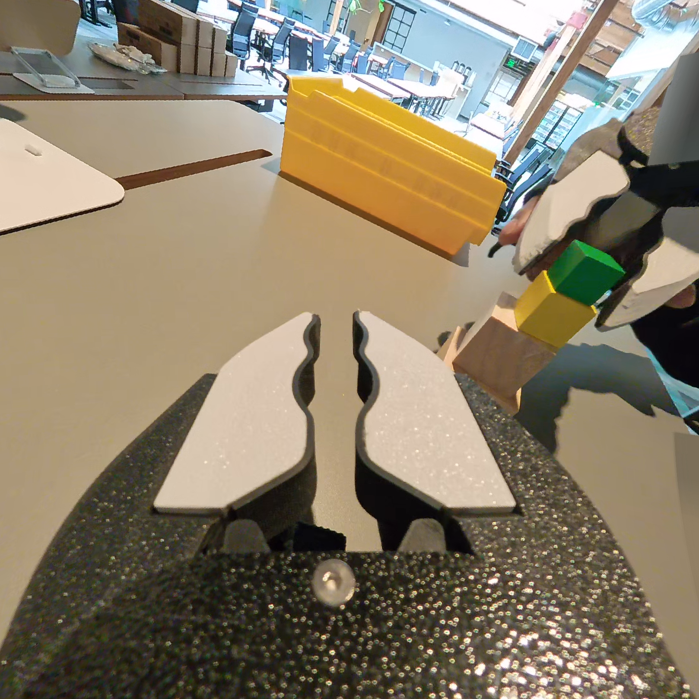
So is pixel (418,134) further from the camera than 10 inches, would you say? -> yes
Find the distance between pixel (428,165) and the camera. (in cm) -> 40.8 centimetres
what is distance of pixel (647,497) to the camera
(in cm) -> 27.2 centimetres
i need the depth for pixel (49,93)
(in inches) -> 49.7 inches
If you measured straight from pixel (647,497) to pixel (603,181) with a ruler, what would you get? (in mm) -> 233 millimetres
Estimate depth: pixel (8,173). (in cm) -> 25.2 centimetres
